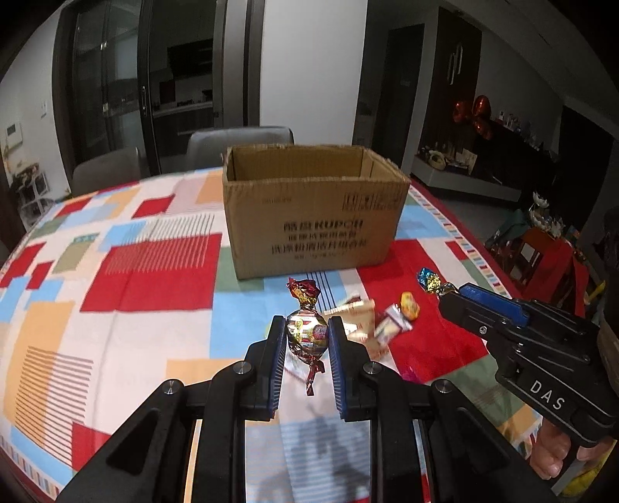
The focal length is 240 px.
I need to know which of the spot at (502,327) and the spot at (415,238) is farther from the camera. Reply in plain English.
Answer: Of the pair the spot at (502,327) and the spot at (415,238), the one farther out is the spot at (415,238).
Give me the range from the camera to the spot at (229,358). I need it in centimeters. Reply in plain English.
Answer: Looking through the camera, the spot at (229,358) is about 24.7 centimeters away.
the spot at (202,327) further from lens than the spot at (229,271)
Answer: No.
